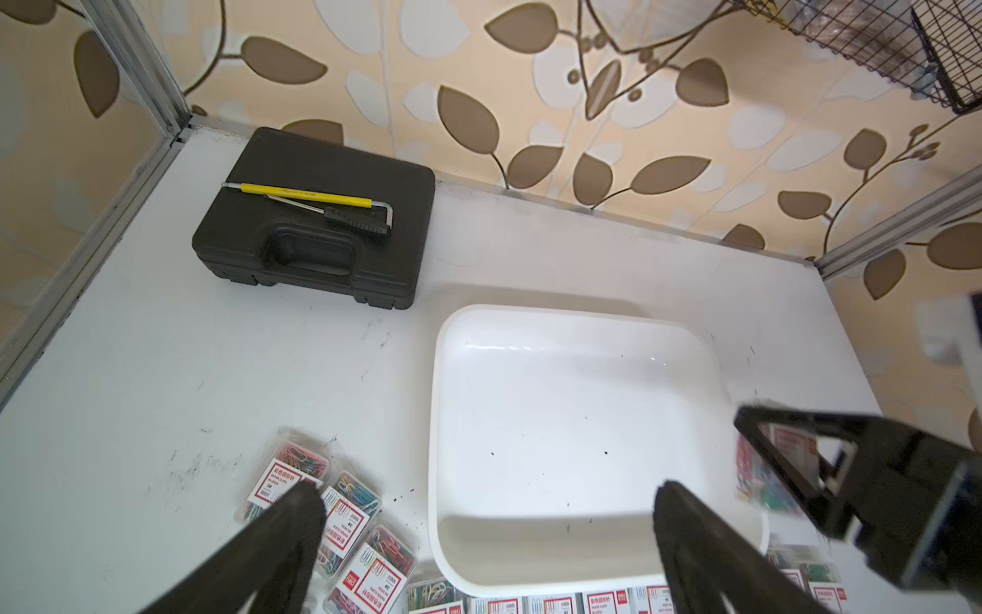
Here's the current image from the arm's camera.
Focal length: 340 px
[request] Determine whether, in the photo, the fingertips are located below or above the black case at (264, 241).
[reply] below
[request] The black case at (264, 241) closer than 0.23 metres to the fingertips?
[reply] no
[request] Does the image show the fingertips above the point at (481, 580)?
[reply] yes
